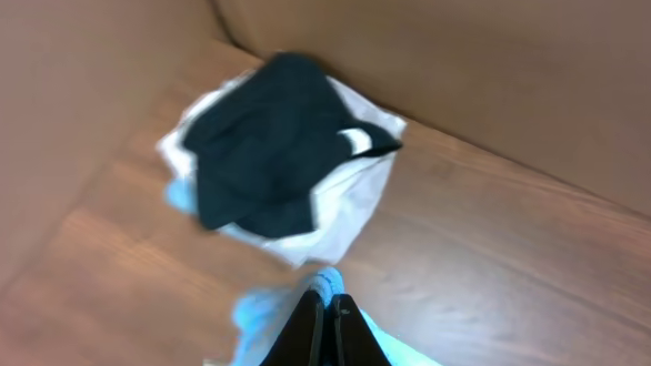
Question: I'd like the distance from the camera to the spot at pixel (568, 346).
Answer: Around 0.472 metres.

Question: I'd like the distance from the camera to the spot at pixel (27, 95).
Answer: Around 0.426 metres.

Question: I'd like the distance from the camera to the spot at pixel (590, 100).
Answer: Around 0.393 metres.

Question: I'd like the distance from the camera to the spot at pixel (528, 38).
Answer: Around 0.361 metres.

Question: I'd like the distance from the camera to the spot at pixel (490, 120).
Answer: Around 0.512 metres.

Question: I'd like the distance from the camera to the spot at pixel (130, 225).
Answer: Around 0.541 metres.

